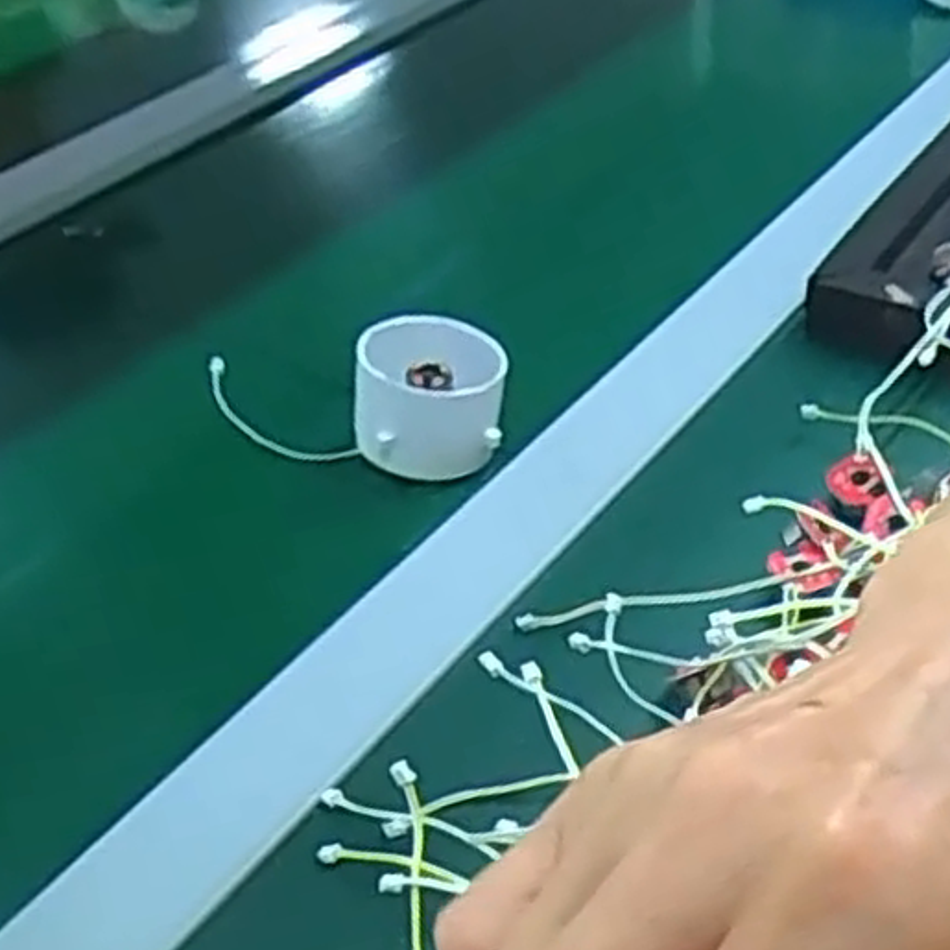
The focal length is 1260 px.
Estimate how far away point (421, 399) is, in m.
0.418
